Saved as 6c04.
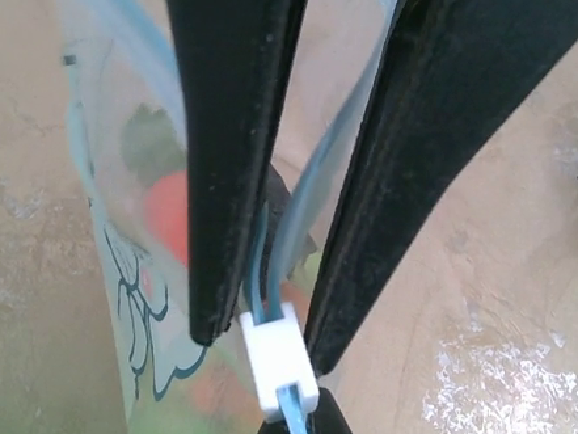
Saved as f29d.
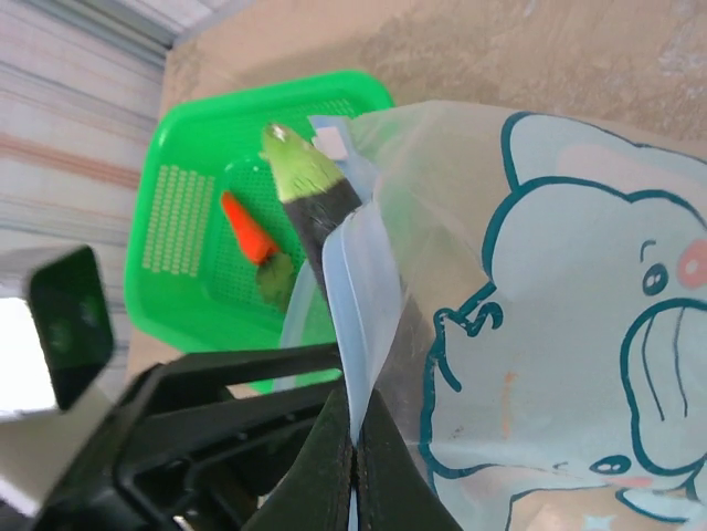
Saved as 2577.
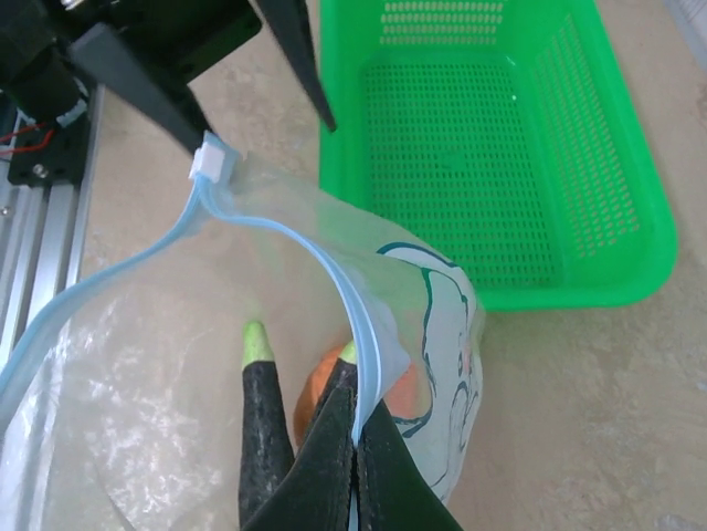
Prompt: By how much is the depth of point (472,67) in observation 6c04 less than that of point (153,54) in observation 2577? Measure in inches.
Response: 5.0 inches

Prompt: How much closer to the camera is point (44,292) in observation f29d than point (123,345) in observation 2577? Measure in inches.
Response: 10.3 inches

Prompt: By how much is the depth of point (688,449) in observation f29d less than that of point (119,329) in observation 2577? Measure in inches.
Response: 5.6 inches

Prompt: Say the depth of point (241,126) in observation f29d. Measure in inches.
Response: About 18.5 inches

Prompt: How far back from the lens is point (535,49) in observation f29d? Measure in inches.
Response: About 13.6 inches

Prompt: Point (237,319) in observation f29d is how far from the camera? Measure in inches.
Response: About 20.1 inches

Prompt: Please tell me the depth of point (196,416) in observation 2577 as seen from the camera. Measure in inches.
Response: About 14.1 inches

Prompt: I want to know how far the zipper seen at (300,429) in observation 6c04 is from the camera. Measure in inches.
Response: About 2.8 inches

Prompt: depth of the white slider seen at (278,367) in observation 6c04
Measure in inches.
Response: About 2.9 inches

